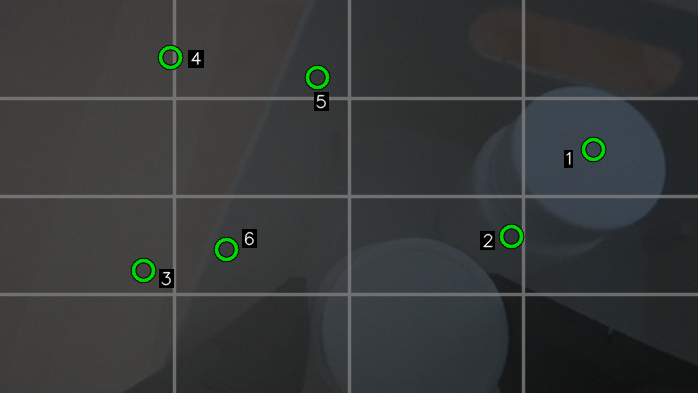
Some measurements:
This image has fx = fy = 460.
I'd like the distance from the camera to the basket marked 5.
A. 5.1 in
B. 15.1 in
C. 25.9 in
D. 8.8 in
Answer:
A.
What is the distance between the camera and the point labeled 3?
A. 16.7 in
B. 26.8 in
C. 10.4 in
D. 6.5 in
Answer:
D.
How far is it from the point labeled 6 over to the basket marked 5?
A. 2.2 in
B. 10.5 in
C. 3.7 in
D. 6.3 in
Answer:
A.
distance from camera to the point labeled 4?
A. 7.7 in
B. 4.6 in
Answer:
A.
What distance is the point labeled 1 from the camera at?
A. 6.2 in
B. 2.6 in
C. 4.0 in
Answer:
C.
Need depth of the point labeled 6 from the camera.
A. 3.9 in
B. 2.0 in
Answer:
A.
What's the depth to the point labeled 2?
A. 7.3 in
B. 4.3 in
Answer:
B.
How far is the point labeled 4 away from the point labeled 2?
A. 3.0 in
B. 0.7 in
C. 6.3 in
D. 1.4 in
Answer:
C.
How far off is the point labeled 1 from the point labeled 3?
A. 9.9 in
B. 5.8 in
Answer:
B.
